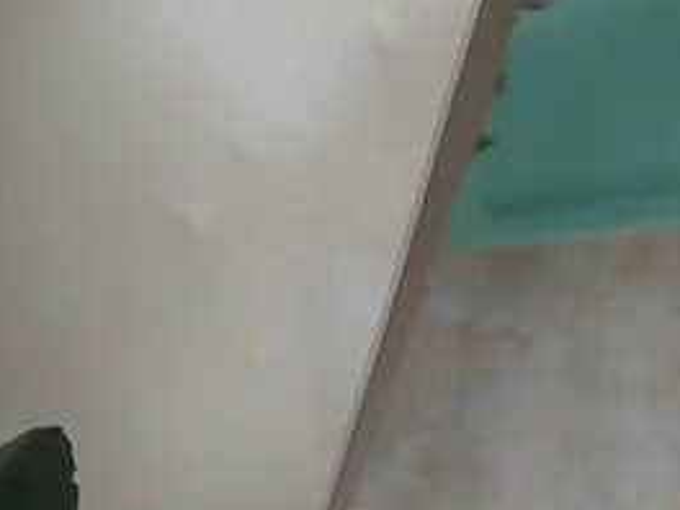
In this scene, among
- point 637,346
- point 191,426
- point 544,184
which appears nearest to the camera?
point 191,426

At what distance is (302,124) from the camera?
0.19 m

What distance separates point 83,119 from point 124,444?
72mm

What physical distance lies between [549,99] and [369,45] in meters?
0.21

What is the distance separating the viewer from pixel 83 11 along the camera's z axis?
0.709 ft

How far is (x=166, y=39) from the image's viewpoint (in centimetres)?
20.5

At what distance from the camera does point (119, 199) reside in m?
0.23

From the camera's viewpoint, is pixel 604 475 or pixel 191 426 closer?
pixel 191 426

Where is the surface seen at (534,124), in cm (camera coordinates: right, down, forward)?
(6.7, -4.4, 38.0)

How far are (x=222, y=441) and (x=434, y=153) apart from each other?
8.6cm

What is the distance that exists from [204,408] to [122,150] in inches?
2.12

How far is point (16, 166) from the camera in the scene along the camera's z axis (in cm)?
24.1

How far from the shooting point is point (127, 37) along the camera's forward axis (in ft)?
0.69

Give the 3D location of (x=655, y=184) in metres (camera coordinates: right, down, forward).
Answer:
(0.100, -0.022, 0.345)

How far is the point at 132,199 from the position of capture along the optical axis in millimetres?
223

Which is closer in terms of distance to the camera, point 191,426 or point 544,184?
point 191,426

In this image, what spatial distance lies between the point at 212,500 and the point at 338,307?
0.06 metres

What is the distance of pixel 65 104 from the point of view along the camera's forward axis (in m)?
0.23

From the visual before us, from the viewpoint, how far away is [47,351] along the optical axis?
10.01 inches

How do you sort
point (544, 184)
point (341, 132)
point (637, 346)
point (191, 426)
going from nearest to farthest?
point (341, 132) < point (191, 426) < point (637, 346) < point (544, 184)

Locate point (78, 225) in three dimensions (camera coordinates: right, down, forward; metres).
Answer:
(-0.053, -0.006, 0.235)

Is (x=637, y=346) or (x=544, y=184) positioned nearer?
(x=637, y=346)

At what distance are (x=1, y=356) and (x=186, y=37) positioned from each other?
103 millimetres
